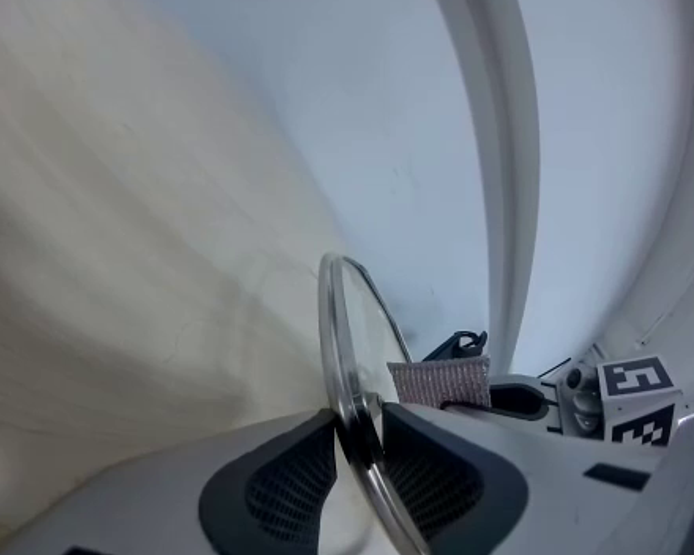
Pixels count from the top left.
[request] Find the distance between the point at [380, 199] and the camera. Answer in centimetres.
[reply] Roughly 83.3 cm from the viewpoint.
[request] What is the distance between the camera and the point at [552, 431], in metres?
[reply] 0.124 m.
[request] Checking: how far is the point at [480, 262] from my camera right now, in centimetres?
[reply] Looks like 108.6 cm.
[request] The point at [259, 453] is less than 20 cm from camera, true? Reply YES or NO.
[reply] YES.
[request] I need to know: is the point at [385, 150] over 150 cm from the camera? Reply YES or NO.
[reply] NO.
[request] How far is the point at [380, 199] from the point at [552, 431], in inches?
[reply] 32.1 in or so.
